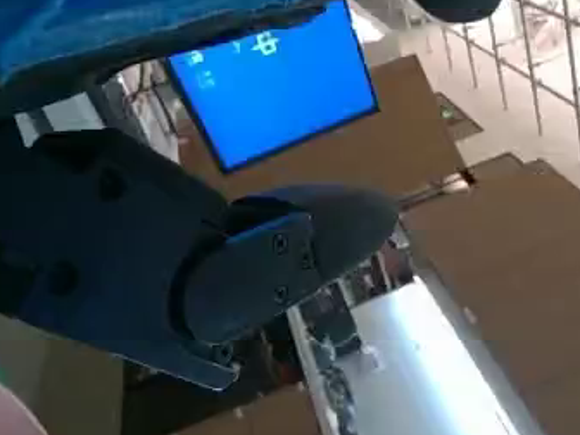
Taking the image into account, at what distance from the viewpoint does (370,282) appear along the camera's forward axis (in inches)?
142.83

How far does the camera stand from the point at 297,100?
145.5 centimetres

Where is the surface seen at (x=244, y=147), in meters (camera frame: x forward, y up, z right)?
(1.473, 0.151, -0.096)

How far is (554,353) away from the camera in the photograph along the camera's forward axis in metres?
2.707

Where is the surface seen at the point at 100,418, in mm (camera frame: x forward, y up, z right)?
(2764, -776, -724)

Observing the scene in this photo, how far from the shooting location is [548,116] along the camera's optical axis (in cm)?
454.0

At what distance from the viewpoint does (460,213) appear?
366.5cm

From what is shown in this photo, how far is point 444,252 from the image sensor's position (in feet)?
11.252

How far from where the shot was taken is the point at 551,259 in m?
3.159

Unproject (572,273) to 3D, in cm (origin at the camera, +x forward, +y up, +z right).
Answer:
(304.2, -26.4, 131.2)

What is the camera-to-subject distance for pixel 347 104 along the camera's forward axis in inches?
58.10

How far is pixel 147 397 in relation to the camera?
302.2 cm
